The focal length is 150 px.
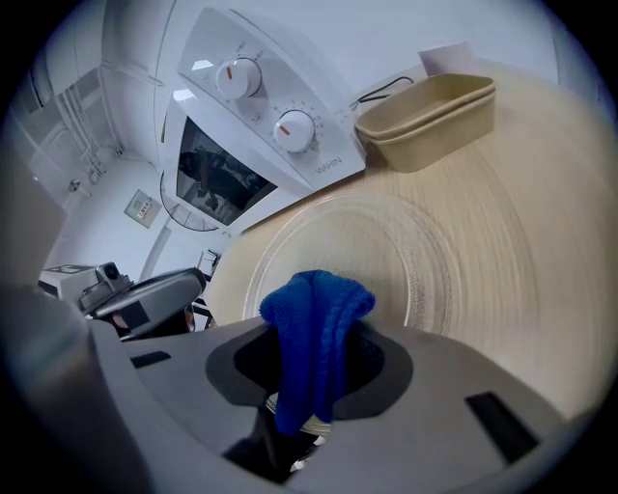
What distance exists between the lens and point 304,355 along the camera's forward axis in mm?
74

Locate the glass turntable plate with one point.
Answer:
(429, 266)

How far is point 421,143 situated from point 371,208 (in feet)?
0.266

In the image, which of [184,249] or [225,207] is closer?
[225,207]

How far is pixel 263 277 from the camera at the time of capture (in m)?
0.222

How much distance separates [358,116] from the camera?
175 mm

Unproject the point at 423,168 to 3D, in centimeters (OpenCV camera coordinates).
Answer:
(11.6, -7.8, 12.1)

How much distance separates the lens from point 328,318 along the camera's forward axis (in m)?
0.080

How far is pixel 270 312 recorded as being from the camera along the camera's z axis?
3.25 inches

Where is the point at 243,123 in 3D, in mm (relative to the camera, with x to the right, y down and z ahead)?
(-76, -134, 128)

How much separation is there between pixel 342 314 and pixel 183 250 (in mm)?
3029

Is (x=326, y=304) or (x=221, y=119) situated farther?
(x=221, y=119)

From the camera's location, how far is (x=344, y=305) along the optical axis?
0.083 meters

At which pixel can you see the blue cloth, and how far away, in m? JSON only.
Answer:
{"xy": [315, 308], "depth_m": 0.088}

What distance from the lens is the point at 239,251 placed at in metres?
0.380

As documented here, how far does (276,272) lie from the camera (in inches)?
8.09

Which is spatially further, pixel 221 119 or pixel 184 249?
pixel 184 249

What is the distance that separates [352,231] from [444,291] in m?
0.098

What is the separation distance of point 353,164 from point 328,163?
0.098 ft

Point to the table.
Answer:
(551, 222)
